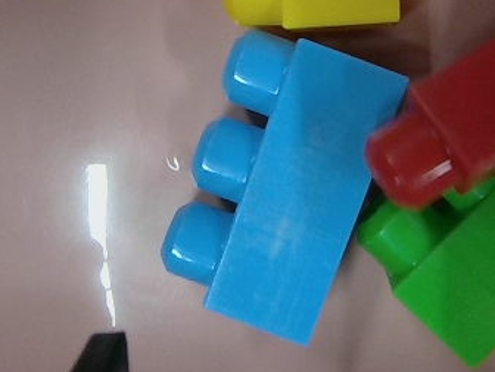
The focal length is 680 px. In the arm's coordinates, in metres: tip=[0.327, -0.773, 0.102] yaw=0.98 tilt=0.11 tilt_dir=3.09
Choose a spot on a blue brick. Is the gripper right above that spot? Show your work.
Blue brick: pixel (298, 177)
Going straight down, the gripper lands at: (333, 277)
Error right in the image ≈ -0.010 m
Error up in the image ≈ 0.033 m
Image right, in the arm's axes = (cos(yaw), sin(yaw)) = (cos(0.98), sin(0.98)) = (0.557, 0.830)
Image up, in the arm's axes = (-sin(yaw), cos(yaw)) = (-0.830, 0.557)
Move = error right × image right + error up × image up = -0.010 × (0.557, 0.830) + 0.033 × (-0.830, 0.557) = (-0.033, 0.010) m
Target = tip + move = (0.327, -0.773) + (-0.033, 0.010) = (0.294, -0.763) m
Length of the move = √((-0.033)² + 0.010²) = 0.034 m
Lined up (within 0.02 m)? 0.034 ≥ 0.02, so no
